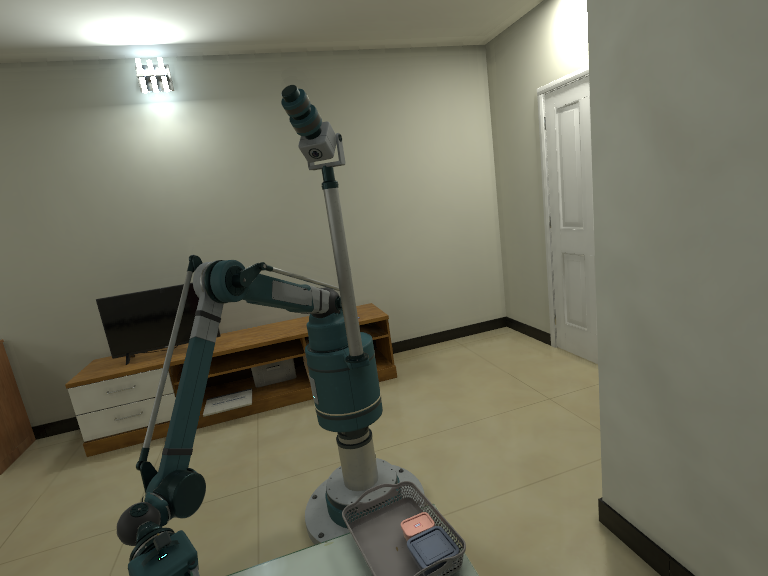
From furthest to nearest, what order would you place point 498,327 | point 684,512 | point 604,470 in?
point 498,327, point 604,470, point 684,512

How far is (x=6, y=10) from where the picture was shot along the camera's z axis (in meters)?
2.141

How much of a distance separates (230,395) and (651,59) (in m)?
3.120

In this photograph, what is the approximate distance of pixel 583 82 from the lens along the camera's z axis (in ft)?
8.910

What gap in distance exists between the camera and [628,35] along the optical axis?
1194 millimetres

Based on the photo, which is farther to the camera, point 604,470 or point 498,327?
point 498,327

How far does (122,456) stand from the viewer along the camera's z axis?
8.910ft

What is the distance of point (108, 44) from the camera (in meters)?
2.671

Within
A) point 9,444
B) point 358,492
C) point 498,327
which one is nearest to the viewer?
point 358,492

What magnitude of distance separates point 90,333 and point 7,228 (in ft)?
2.910

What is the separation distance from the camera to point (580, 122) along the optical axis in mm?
2802

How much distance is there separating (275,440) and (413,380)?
1.123 m

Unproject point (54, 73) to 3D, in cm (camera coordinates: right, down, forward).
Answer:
(-222.9, -145.1, 281.5)

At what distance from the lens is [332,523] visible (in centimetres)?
182.7

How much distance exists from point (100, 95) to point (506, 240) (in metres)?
3.407

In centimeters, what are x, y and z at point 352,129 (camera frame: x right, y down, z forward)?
(-26.0, -131.1, 344.0)

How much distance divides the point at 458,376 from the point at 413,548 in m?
2.130

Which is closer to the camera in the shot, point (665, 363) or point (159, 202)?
point (665, 363)

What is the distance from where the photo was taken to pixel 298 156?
3.351 m

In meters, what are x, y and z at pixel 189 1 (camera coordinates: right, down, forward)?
(-1.073, -1.580, 2.295)

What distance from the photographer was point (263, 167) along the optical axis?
129.48 inches

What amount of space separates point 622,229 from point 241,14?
2492mm
